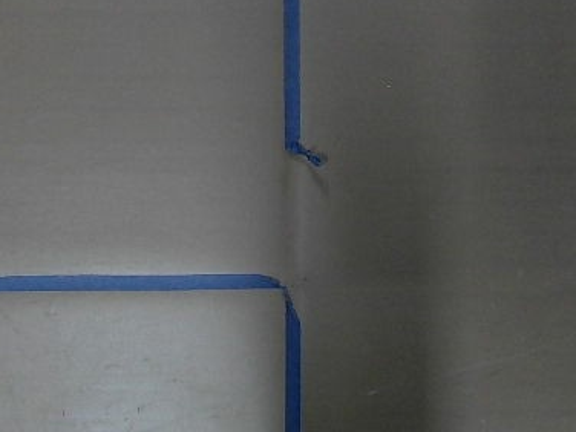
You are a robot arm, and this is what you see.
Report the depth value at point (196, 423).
0.457 m

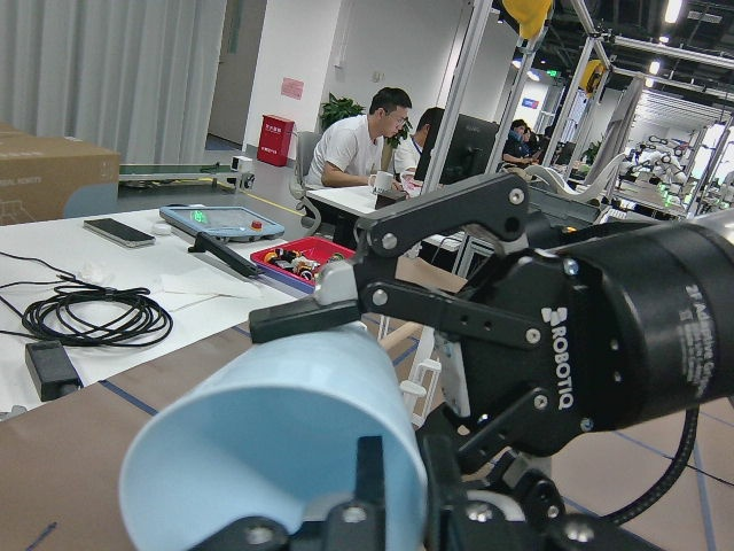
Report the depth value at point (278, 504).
0.175 m

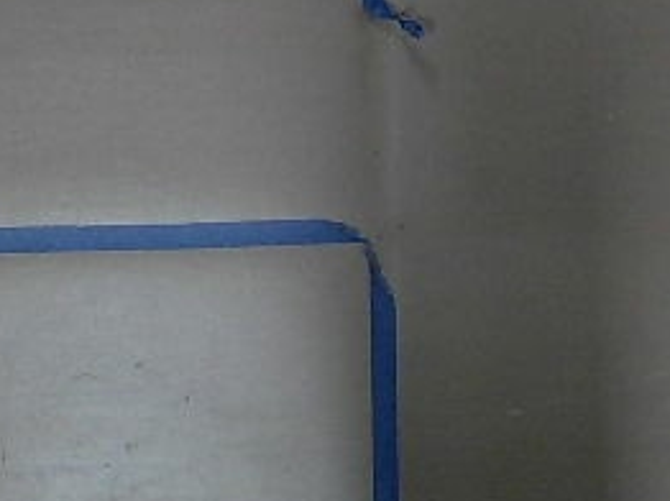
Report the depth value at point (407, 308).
0.467 m

